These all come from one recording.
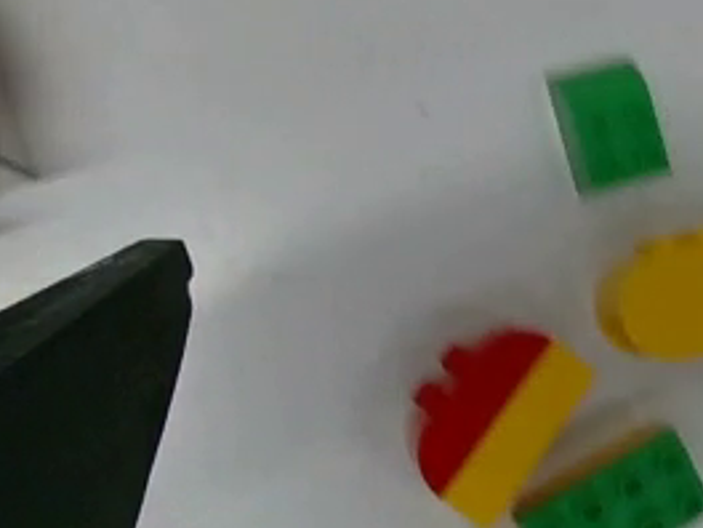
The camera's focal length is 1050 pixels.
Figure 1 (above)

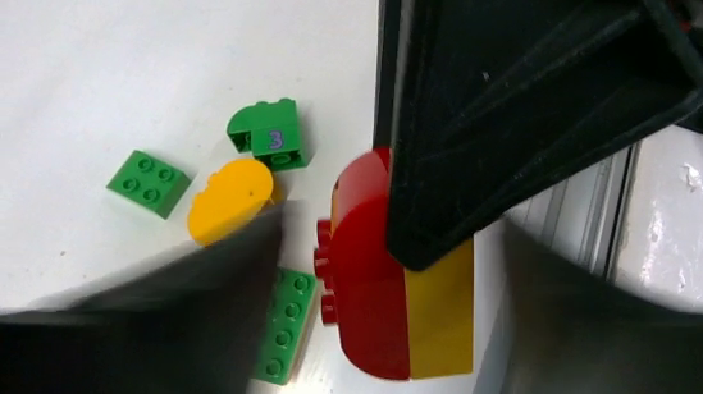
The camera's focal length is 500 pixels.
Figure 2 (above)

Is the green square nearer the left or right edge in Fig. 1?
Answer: Right
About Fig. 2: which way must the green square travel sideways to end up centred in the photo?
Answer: Right
